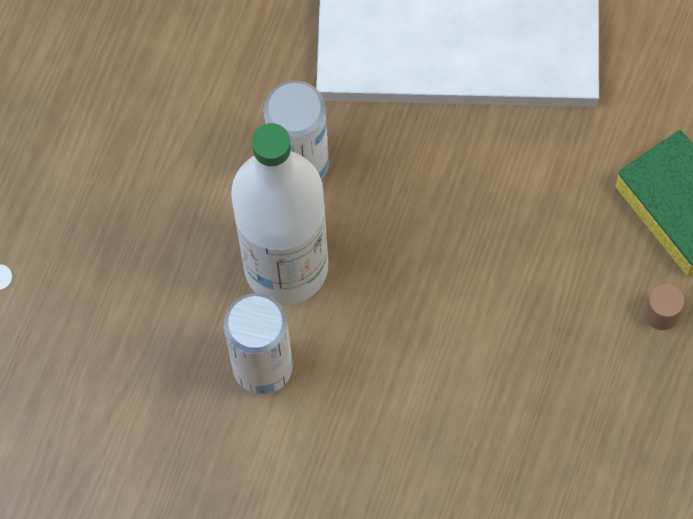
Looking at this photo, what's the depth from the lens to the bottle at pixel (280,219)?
1.99m.

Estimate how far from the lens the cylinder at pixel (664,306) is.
2.13m.

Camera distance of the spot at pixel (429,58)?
2.23m.

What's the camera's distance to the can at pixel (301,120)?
2.10m.

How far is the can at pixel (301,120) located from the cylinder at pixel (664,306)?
0.36m.

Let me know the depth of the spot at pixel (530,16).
2.25m.

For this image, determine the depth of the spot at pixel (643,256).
2.19m.

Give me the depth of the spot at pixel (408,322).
2.18m.

